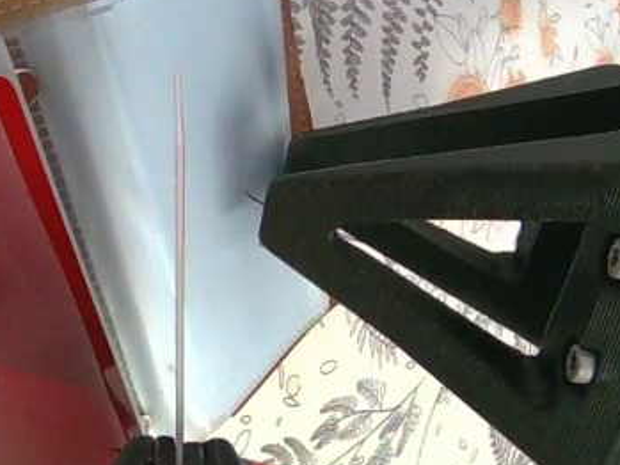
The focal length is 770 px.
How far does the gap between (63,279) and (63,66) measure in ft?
0.123

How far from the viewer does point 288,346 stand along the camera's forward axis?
0.628 ft

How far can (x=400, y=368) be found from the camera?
254 mm

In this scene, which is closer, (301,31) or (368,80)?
(301,31)

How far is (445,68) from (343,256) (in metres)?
0.125

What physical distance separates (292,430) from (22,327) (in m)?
0.107

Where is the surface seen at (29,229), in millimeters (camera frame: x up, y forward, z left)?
(0, 118, 45)

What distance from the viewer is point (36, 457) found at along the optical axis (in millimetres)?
123

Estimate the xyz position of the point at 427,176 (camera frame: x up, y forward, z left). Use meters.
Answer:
(0.010, 0.148, -0.021)

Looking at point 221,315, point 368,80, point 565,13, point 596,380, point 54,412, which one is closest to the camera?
point 54,412

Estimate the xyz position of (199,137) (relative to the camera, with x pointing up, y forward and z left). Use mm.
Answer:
(20, 157, 23)

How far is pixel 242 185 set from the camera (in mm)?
170

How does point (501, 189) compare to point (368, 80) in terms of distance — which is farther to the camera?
point (368, 80)

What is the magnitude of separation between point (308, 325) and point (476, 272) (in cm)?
4.3

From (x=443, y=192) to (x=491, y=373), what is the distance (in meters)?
0.036

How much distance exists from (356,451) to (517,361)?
91 millimetres

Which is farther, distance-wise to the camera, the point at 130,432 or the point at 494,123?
the point at 494,123

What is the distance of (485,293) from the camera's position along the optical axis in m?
0.182

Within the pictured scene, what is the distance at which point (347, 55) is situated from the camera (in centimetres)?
21.7

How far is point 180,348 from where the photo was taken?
0.157 metres

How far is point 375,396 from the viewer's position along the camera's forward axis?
24.3 cm

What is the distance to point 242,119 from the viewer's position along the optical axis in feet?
0.551

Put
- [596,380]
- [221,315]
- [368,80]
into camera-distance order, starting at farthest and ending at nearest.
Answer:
1. [368,80]
2. [221,315]
3. [596,380]
